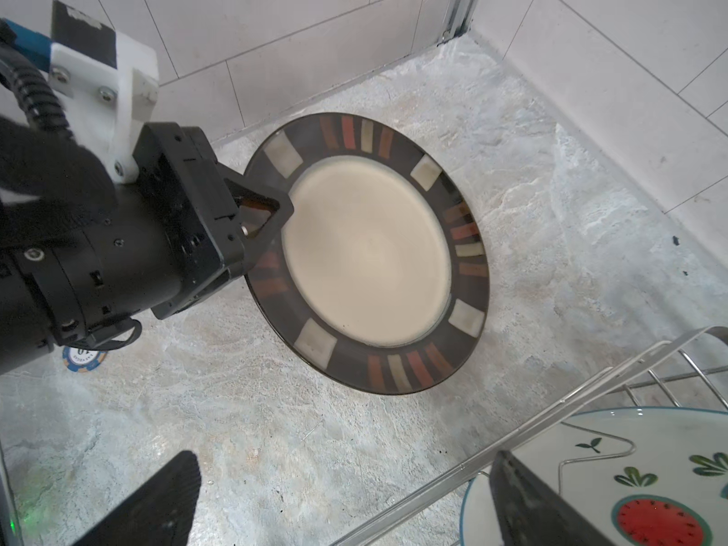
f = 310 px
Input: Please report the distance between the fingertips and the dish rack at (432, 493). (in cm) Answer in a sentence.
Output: The dish rack at (432, 493) is located 22.5 centimetres from the end effector's fingertips.
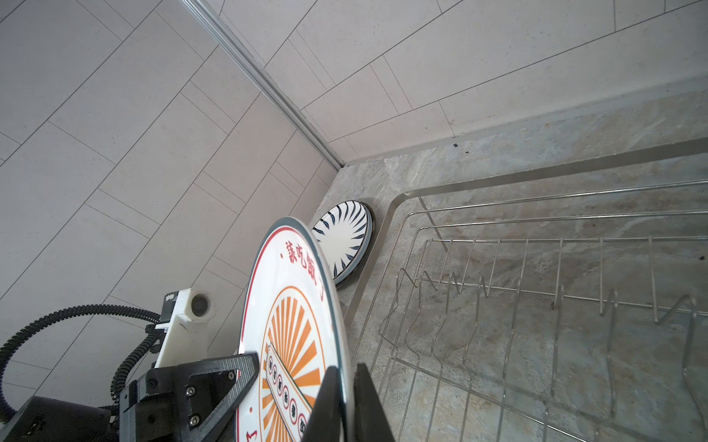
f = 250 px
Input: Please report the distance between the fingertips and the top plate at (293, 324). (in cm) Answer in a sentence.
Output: The top plate at (293, 324) is located 6.7 centimetres from the end effector's fingertips.
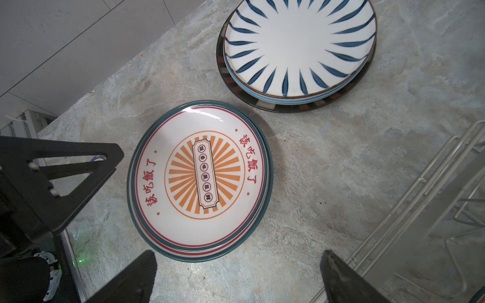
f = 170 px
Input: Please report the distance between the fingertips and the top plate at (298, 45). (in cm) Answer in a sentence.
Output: The top plate at (298, 45) is located 27.3 centimetres from the end effector's fingertips.
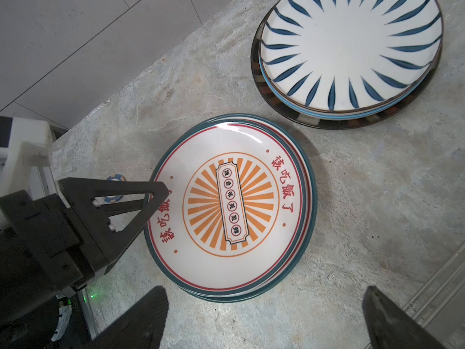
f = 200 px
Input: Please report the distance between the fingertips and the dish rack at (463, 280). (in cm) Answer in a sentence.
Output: The dish rack at (463, 280) is located 21.9 centimetres from the end effector's fingertips.
